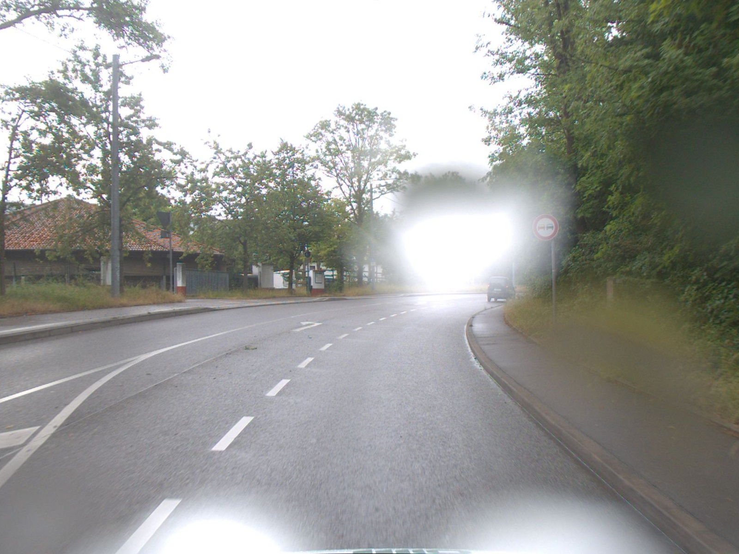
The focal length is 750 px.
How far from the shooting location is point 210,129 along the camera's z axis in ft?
137

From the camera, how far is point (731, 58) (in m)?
7.02

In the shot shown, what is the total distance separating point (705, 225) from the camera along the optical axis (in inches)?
429

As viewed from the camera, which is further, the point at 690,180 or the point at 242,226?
the point at 242,226

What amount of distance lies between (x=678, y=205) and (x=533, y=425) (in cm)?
457

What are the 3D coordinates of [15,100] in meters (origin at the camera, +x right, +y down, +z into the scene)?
(-10.34, -4.91, 21.78)

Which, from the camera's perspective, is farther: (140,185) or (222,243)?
(222,243)

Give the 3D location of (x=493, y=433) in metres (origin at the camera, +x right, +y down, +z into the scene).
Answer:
(1.24, 1.49, 7.45)

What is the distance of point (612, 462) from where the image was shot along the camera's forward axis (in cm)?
591

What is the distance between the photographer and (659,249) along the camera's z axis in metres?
14.2

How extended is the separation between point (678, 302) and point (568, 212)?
7882mm

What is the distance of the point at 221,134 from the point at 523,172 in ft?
84.3

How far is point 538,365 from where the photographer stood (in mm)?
12063

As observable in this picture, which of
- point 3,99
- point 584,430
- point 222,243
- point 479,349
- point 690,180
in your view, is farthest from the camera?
point 222,243

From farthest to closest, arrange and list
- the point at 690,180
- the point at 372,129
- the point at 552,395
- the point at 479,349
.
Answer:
the point at 372,129 → the point at 479,349 → the point at 690,180 → the point at 552,395

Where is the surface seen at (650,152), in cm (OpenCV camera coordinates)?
(404, -171, 1068)

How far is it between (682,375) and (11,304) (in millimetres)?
18277

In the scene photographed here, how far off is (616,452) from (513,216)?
17480 mm

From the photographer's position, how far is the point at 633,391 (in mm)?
9031

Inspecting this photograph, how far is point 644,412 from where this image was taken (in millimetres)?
7750

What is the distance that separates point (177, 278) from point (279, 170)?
11.1 meters

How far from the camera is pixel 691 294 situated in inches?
444

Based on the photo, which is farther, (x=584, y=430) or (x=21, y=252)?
(x=21, y=252)
